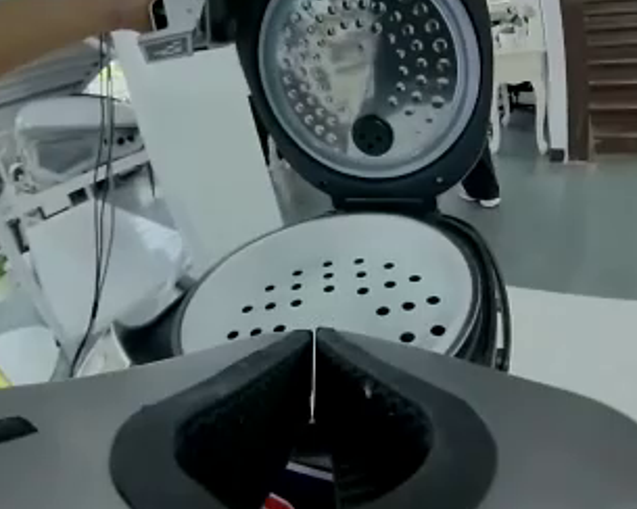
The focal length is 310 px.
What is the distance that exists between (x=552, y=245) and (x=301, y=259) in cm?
141.7

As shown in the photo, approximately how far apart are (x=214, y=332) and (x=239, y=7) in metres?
0.331

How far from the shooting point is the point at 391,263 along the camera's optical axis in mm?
329

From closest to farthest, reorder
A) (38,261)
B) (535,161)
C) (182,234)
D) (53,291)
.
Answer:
1. (182,234)
2. (53,291)
3. (38,261)
4. (535,161)

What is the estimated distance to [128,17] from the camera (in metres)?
0.214

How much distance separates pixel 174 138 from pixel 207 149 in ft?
0.310

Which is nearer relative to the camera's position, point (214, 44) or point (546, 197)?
point (214, 44)

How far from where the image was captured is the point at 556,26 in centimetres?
132.6

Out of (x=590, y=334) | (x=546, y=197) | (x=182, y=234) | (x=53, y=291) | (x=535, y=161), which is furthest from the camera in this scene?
(x=535, y=161)

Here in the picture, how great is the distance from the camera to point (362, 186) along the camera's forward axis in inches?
13.72

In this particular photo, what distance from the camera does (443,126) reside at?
0.891ft

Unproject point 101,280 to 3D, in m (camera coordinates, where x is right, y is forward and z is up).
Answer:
(-0.818, 1.080, -0.131)

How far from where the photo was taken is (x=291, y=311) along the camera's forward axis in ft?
0.985

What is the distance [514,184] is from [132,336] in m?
2.131

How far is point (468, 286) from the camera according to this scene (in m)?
0.210

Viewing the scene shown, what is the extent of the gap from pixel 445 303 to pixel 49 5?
0.435 meters

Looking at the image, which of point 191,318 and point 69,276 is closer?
point 191,318

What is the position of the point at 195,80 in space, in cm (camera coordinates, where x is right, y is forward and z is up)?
(-32.0, 68.7, 43.3)

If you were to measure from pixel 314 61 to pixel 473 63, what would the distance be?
0.161 metres

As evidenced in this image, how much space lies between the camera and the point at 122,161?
82.9 cm

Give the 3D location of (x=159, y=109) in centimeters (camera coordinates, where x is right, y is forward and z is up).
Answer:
(-39.6, 66.8, 34.3)

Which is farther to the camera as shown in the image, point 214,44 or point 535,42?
point 535,42

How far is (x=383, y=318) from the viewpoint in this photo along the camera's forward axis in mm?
268
